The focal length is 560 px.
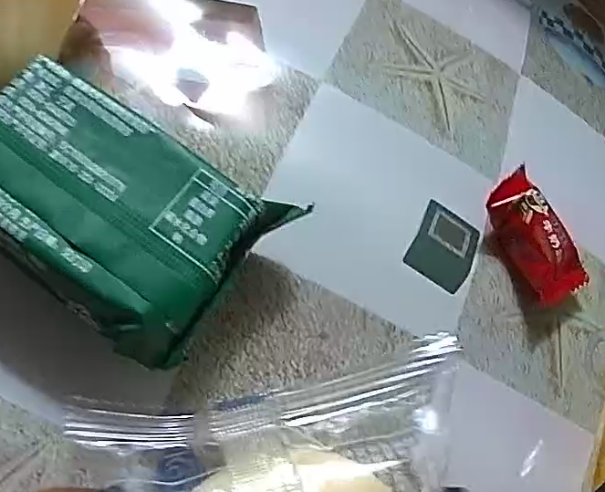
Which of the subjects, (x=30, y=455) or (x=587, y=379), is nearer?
(x=30, y=455)

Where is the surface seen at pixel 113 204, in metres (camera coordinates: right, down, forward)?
(-0.040, -0.010, 0.115)

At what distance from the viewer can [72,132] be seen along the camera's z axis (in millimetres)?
117

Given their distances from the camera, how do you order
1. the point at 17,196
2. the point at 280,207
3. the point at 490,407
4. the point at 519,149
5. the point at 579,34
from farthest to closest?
the point at 579,34 > the point at 519,149 > the point at 490,407 > the point at 280,207 > the point at 17,196

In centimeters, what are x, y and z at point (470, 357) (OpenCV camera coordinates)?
(4.9, 3.1, 15.6)

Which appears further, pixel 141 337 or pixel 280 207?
pixel 280 207

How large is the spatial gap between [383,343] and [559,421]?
67mm

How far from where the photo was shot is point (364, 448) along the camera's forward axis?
111 mm

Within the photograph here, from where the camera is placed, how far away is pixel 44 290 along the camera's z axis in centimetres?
12.7

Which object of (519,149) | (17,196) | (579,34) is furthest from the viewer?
(579,34)

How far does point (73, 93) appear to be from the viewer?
119 mm

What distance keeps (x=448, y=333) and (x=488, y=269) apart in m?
0.03

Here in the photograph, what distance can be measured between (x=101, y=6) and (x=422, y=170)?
115 millimetres

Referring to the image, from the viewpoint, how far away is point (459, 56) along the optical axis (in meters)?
0.20

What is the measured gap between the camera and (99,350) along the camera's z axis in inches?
4.97

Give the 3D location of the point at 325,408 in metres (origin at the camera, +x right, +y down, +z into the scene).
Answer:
(0.005, 0.035, 0.117)

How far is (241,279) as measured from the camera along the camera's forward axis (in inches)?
5.64

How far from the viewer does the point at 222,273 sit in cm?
12.1

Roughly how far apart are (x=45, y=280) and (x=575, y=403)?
161mm

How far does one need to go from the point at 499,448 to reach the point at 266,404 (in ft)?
0.25

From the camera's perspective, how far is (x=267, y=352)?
13.9 cm

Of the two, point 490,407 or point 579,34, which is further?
point 579,34
